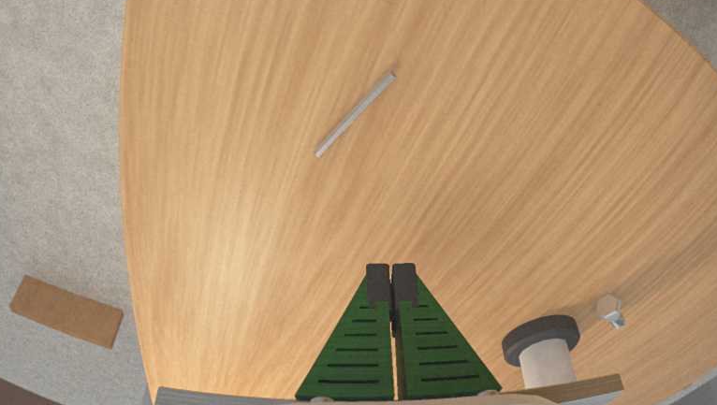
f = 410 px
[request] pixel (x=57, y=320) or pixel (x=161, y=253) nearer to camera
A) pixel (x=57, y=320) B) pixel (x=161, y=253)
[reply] B)
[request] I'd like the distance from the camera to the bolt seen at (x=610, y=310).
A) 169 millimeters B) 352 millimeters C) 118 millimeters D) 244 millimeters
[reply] B)
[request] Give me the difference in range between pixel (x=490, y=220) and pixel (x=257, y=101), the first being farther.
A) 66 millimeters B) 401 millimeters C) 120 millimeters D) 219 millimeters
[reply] A)
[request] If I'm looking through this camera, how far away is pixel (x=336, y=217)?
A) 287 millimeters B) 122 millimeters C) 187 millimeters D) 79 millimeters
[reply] A)
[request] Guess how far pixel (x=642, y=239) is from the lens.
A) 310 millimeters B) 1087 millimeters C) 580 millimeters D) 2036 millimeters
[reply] A)
